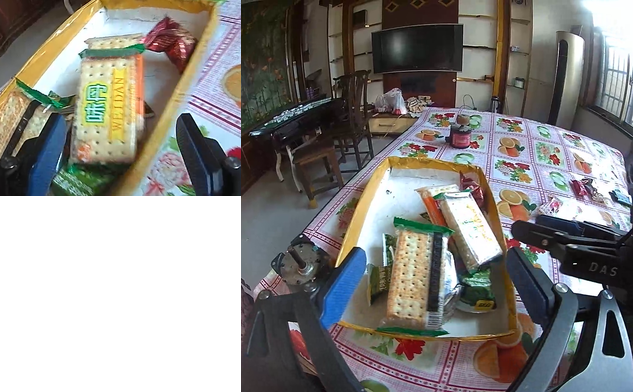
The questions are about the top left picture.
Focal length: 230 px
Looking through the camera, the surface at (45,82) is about 0.293 m away.
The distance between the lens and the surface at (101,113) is 0.172 m.
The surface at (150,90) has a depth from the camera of 0.235 m.
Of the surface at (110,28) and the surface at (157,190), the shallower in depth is the surface at (157,190).
